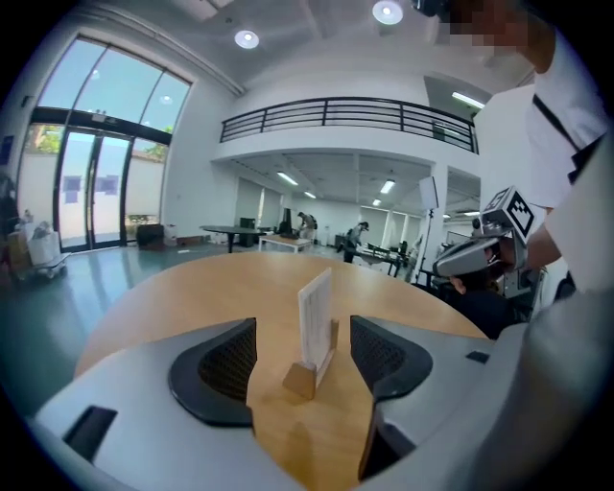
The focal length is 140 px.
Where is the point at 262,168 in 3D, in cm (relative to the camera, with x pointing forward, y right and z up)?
(428.5, -140.7, 275.9)

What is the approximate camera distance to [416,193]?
354.4 centimetres

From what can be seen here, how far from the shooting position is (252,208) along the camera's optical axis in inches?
210.04

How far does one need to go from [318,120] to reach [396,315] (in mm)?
3307

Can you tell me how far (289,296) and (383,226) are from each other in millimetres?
5526

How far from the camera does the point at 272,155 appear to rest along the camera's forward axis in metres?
3.017

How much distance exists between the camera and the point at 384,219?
486.7cm

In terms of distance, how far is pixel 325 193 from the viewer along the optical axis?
485.1 centimetres

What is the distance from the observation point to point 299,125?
2381 millimetres

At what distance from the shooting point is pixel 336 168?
11.349ft

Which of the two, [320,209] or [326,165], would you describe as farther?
[320,209]

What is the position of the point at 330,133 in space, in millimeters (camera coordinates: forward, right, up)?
(2084, 434, 2047)

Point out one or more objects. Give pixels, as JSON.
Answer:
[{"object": "small pale wooden holder", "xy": [301, 377]}, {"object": "white card", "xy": [314, 308]}]

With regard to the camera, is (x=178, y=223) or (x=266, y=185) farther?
(x=266, y=185)

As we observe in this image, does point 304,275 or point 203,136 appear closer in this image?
point 304,275

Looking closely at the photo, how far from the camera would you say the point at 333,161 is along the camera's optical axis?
3117 millimetres

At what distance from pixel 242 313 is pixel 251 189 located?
18.645 ft

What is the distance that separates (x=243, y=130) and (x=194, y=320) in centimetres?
425.9
